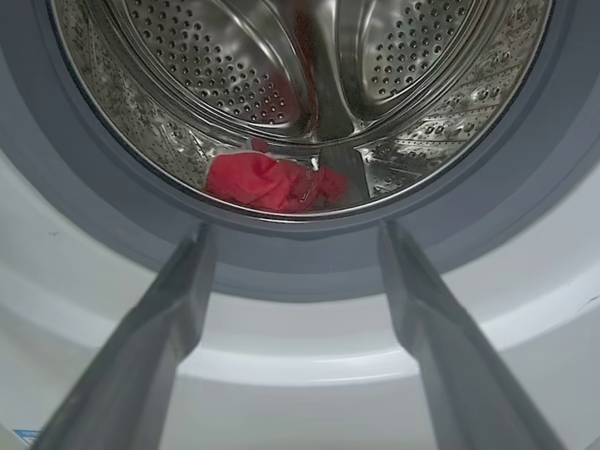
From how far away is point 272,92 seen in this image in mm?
604

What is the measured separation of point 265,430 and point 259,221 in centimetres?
20.6

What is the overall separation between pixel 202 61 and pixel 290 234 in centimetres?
36.9

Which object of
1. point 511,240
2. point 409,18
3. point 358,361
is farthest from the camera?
point 409,18

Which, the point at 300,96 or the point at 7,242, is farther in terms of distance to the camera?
the point at 300,96

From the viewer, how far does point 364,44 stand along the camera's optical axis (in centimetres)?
55.6

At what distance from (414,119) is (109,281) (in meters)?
0.475

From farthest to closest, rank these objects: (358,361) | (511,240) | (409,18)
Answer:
(409,18)
(358,361)
(511,240)

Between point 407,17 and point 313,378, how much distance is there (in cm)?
47.0

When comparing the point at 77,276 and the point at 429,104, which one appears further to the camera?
the point at 429,104

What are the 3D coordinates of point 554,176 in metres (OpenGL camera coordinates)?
(0.144, 0.027, -0.227)

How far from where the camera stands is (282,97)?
1.988ft

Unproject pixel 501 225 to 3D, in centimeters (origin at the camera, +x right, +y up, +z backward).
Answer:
(12.4, 0.0, -25.0)

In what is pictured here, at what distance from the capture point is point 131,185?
0.934 feet

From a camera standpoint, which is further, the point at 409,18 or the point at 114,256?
the point at 409,18

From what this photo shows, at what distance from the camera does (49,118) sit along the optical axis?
22.3 centimetres

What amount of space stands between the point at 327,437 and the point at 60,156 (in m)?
0.345

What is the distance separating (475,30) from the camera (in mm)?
531

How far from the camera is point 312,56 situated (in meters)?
0.563

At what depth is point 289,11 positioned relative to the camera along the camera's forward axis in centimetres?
52.3

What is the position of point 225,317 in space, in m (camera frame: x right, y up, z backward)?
(-0.057, -0.070, -0.312)

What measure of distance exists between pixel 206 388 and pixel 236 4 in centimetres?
45.7

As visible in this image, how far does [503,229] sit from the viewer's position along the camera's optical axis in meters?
0.252
